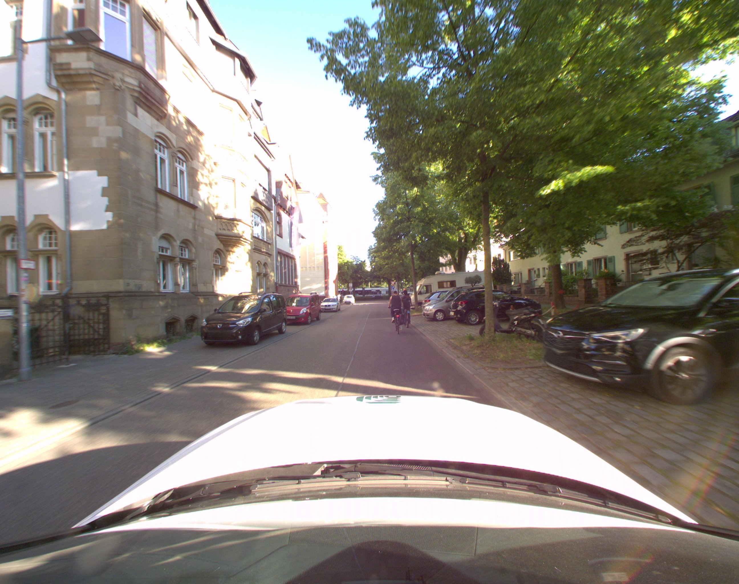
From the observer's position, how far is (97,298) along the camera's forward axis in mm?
8148

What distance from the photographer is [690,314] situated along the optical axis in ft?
11.4

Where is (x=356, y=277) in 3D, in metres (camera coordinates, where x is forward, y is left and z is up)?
(65.69, 4.25, 3.15)

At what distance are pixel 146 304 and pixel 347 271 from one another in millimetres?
50136

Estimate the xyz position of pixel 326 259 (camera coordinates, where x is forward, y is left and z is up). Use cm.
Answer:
(4418, 776, 491)

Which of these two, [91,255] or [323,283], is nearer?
[91,255]

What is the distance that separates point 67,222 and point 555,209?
44.5 ft

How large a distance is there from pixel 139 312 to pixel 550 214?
39.0 feet

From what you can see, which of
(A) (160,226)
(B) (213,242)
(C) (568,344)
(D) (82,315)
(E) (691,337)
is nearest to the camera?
(E) (691,337)

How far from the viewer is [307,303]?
17.7m

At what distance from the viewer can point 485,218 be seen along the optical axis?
7.06 meters

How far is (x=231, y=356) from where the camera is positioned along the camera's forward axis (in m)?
7.66

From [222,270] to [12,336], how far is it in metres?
8.22

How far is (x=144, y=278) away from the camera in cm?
897

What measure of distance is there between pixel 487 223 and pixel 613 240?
18.0m

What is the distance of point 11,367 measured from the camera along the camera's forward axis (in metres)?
5.82

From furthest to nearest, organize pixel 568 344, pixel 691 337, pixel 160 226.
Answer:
pixel 160 226 → pixel 568 344 → pixel 691 337

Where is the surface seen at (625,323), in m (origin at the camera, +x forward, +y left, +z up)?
(3.60, -3.27, -0.42)

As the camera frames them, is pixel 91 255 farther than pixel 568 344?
Yes

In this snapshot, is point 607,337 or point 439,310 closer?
point 607,337

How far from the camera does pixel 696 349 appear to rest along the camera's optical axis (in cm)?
344

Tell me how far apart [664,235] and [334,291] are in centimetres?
4191

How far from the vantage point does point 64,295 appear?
8028 mm
